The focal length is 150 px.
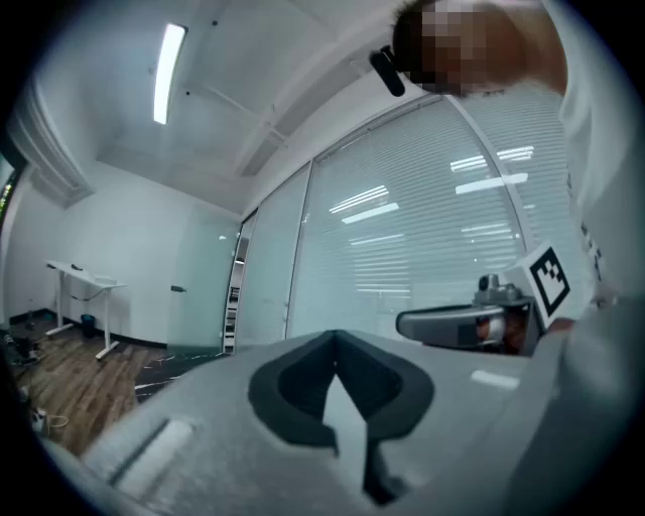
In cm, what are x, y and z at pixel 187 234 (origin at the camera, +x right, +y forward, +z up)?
(-210.8, 184.6, 32.6)

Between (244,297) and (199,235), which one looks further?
(199,235)

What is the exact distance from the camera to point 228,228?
92.67 inches

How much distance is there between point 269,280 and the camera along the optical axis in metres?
1.183

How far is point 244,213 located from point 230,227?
0.364 meters

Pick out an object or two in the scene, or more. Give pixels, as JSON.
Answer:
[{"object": "white desk", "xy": [83, 276]}]

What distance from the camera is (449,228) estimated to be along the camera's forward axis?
0.449m

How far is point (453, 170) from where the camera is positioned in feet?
1.515

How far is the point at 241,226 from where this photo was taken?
253.6cm

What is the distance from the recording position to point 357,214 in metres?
0.752

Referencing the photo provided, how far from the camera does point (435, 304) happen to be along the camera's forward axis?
432 millimetres

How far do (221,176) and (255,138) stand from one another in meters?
1.165

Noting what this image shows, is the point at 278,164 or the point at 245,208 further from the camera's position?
the point at 245,208

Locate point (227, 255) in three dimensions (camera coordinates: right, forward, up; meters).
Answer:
(-1.672, 2.316, 0.002)

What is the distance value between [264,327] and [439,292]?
117.7 cm

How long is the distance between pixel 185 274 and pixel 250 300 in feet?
4.592

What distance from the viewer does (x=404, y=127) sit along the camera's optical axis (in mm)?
657
